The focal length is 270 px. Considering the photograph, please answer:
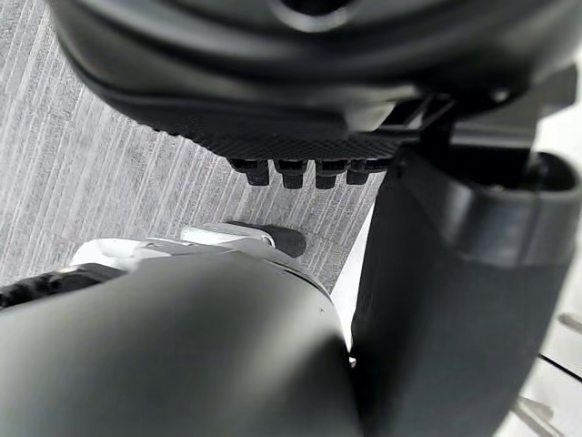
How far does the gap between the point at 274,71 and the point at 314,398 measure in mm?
65

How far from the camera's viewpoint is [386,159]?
9.0 cm

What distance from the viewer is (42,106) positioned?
514 millimetres

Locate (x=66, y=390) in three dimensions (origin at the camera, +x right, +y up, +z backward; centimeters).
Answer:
(-3.6, -2.4, -4.1)

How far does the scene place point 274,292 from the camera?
0.078 meters

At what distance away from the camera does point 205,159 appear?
566 millimetres

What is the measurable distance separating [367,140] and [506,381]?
0.185 feet

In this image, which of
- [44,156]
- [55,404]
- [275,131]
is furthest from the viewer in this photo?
[44,156]

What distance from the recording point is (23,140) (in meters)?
0.518

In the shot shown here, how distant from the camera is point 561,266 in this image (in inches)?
1.53

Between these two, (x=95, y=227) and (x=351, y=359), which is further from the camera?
(x=95, y=227)

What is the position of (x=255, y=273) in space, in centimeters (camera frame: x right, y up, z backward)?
(-1.4, -1.3, -8.2)

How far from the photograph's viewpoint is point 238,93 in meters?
0.048

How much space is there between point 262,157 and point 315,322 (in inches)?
2.09

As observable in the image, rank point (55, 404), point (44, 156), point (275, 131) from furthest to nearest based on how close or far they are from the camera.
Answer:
point (44, 156), point (275, 131), point (55, 404)

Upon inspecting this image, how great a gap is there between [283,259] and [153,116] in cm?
12.1

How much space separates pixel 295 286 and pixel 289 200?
519 mm

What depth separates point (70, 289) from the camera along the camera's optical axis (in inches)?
2.58

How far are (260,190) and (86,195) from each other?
0.350 m

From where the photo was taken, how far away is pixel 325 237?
62.4 centimetres

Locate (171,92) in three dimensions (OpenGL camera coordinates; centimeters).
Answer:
(-2.4, 2.5, -4.9)

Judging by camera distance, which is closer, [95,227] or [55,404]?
[55,404]
